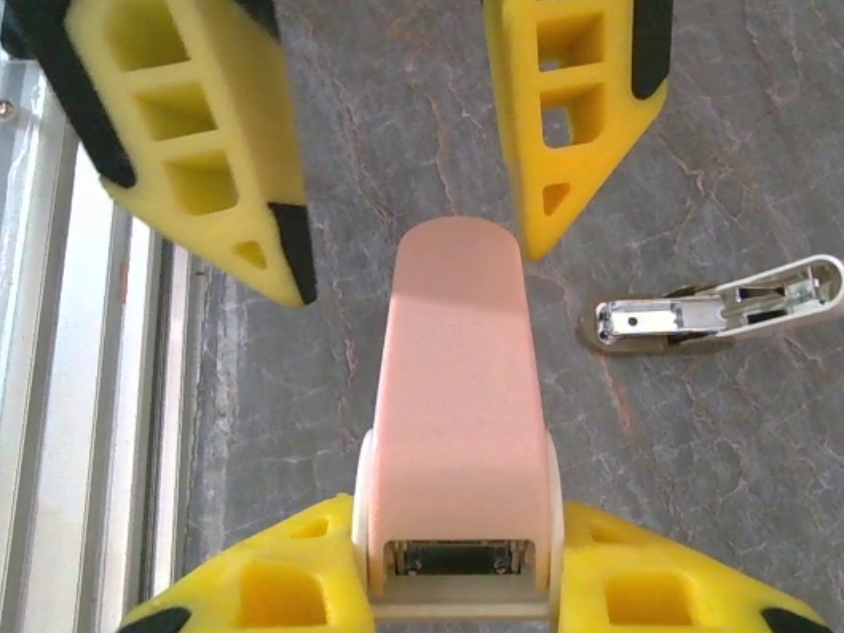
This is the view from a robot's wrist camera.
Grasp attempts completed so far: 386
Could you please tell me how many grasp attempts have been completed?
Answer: 386 grasp attempts
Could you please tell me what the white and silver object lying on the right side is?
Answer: It is a small stapler.
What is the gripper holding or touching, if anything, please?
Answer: A pink and white stapler-like object.
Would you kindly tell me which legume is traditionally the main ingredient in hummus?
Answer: Chickpeas
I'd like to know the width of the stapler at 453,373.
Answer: 22 mm.
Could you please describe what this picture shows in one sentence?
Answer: Yellow gripper fingers surround a pink and white stapler-like object above a grey, veined surface, with a small stapler lying on the right and metal rails along the left.
